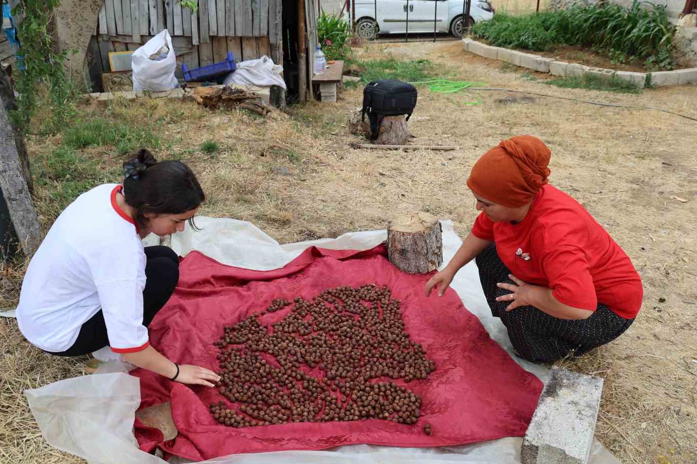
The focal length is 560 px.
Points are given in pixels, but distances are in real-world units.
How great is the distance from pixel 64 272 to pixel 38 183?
2.78 meters

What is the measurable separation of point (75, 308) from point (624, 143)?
6358 mm

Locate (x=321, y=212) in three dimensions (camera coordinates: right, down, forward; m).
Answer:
(-0.23, -0.17, 4.78)

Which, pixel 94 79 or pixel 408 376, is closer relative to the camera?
pixel 408 376

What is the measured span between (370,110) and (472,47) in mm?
6294

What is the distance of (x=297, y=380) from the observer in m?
2.94

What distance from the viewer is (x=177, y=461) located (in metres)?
2.40

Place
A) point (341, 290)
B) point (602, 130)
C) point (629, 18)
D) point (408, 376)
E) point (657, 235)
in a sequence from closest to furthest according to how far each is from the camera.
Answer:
1. point (408, 376)
2. point (341, 290)
3. point (657, 235)
4. point (602, 130)
5. point (629, 18)

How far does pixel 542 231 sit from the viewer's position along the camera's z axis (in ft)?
8.03

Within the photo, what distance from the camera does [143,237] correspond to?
2.37 meters

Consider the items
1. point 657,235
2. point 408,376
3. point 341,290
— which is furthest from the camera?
point 657,235

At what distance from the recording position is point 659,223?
4.75 meters

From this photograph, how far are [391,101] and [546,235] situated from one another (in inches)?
169

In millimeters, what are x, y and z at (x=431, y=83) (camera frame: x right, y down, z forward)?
(1453, -2618, 9771)

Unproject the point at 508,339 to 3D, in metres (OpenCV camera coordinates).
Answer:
(0.94, 0.63, 3.29)

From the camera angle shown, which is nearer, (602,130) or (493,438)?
(493,438)

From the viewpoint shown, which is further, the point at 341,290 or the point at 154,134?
the point at 154,134

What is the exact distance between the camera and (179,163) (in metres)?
2.22

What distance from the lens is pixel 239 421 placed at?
103 inches

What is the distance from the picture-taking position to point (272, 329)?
331 cm

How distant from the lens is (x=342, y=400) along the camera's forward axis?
2814 mm

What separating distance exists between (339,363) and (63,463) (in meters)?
1.38

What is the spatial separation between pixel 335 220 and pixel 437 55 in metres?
8.65
